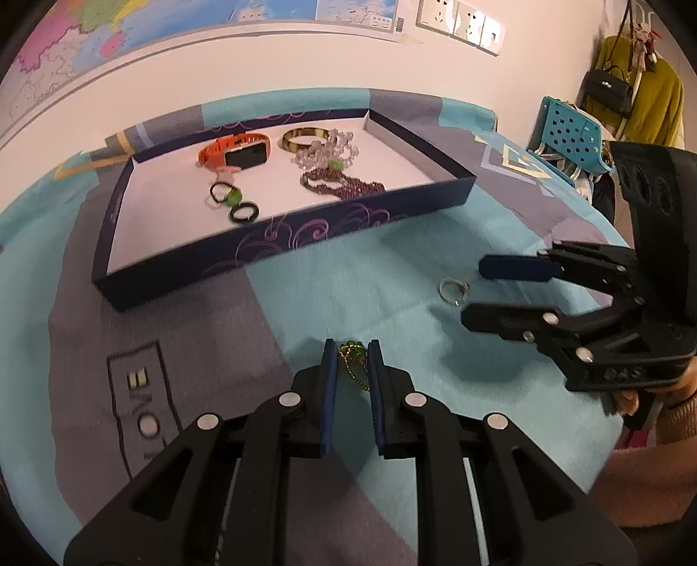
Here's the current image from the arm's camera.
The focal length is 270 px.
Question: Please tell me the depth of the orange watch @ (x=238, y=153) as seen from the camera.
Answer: 0.205 meters

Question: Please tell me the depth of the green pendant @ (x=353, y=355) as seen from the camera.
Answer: 0.128 meters

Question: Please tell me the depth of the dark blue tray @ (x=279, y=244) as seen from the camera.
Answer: 0.158 meters

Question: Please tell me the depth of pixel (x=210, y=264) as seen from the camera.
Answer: 0.138 meters

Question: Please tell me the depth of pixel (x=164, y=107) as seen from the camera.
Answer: 0.231 meters

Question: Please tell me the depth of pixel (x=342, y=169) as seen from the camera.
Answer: 0.230 meters

